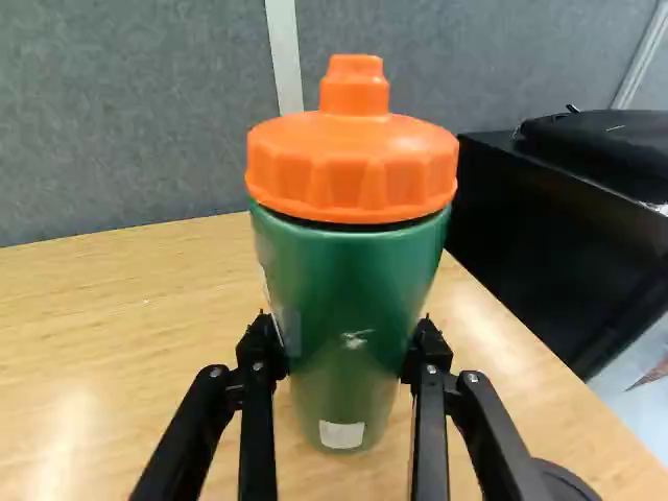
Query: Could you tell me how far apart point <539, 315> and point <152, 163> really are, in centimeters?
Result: 69 cm
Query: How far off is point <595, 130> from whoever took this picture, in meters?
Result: 0.37 m
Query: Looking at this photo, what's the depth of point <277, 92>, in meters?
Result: 0.40 m
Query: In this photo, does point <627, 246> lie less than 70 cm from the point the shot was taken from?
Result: Yes
